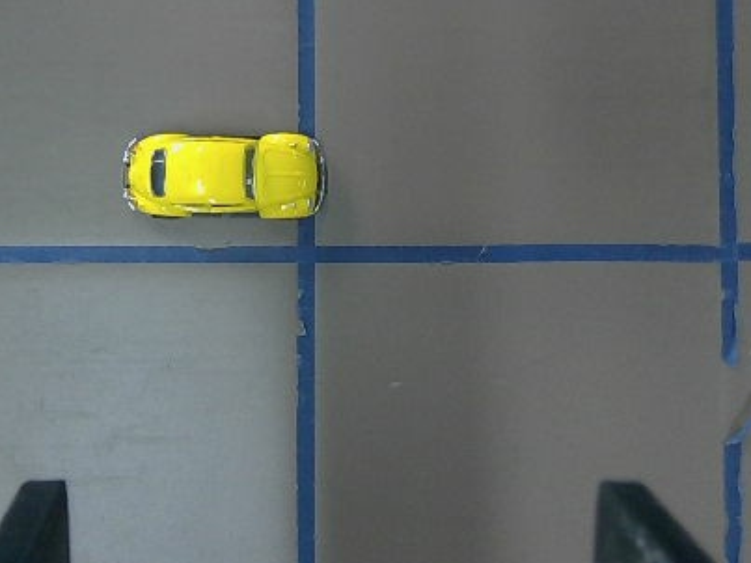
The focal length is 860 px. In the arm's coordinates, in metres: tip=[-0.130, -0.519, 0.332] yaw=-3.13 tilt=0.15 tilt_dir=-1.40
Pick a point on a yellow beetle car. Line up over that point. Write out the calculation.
Yellow beetle car: pixel (273, 178)
Going straight down, the gripper lands at: (296, 318)
Error right in the image ≈ -0.012 m
Error up in the image ≈ 0.078 m
Image right, in the arm's axes = (cos(yaw), sin(yaw)) = (cos(-3.13), sin(-3.13)) = (-1.000, -0.012)
Image up, in the arm's axes = (-sin(yaw), cos(yaw)) = (0.012, -1.000)
Move = error right × image right + error up × image up = -0.012 × (-1.000, -0.012) + 0.078 × (0.012, -1.000) = (0.013, -0.078) m
Goal = tip + move = (-0.130, -0.519) + (0.013, -0.078) = (-0.117, -0.597) m
Distance to move = √(0.013² + (-0.078)²) = 0.079 m
Lined up before the move (within 0.02 m)? 0.079 ≥ 0.02, so no
